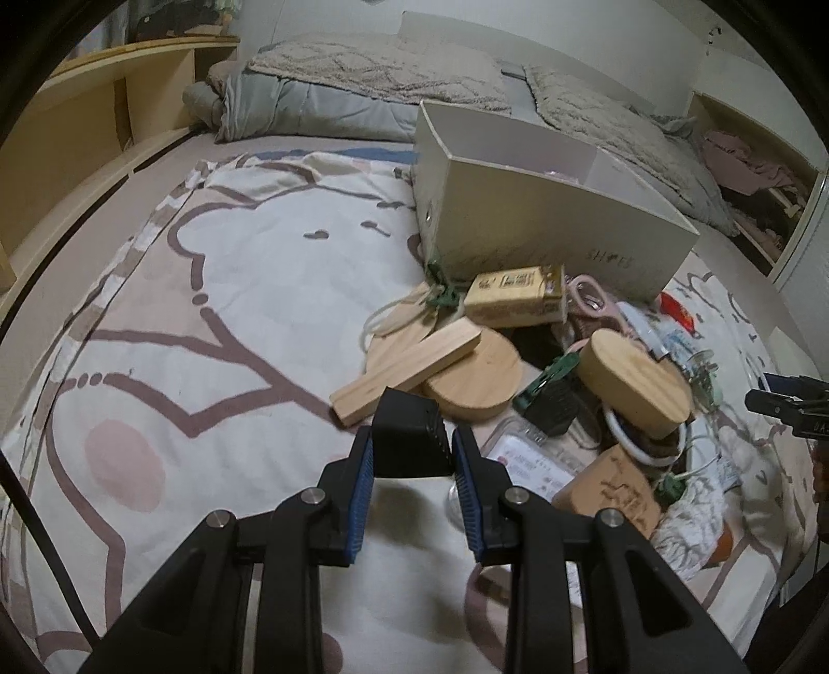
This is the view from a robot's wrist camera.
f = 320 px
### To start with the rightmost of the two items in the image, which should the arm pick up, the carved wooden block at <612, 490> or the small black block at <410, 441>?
the carved wooden block

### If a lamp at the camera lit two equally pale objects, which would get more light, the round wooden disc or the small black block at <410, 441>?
the small black block

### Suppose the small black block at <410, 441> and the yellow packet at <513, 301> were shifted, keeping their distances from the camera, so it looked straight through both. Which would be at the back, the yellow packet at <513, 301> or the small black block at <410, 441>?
the yellow packet

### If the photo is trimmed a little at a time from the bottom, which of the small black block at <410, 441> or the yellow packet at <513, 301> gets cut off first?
the small black block

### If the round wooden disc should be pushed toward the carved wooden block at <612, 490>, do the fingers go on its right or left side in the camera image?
left

